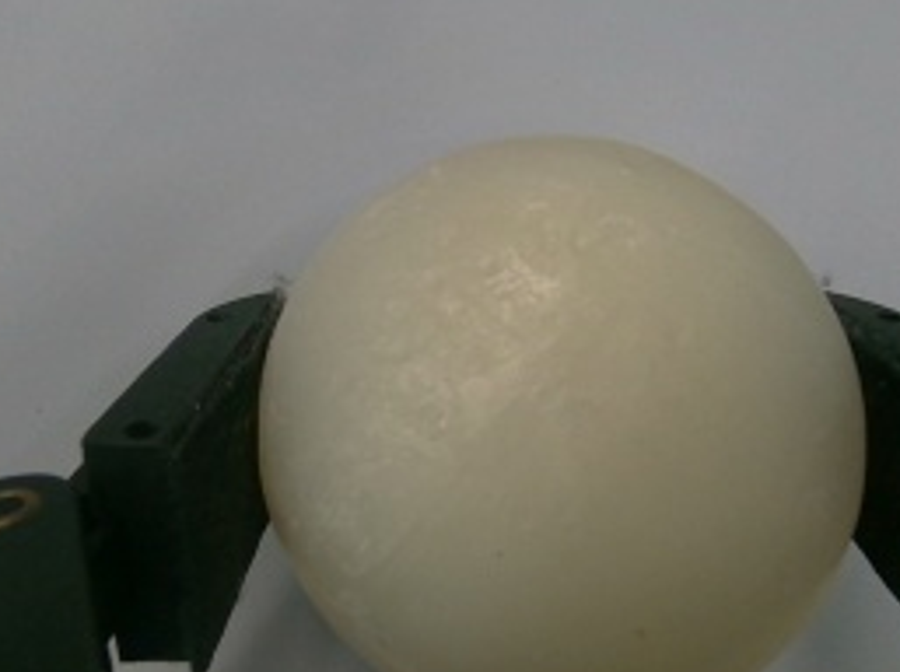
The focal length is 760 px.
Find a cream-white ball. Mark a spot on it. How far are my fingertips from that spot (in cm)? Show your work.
Where the fingertips would meet: at (527, 348), depth: about 11.4 cm
Cream-white ball: at (562, 411), depth: about 7.0 cm
Ahead = object depth - fingertip depth = 7.0 - 11.4 = -4.4 cm
Right of the fingertips: about 0.0 cm
Down from the fingertips: about 0.3 cm
Straight-line distance = sqrt(ahead^2 + right^2 + down^2) = sqrt((-4.4)^2 + 0.0^2 + 0.3^2) = 4.4 cm
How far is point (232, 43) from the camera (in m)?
0.145
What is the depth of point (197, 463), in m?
0.070
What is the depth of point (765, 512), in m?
0.070
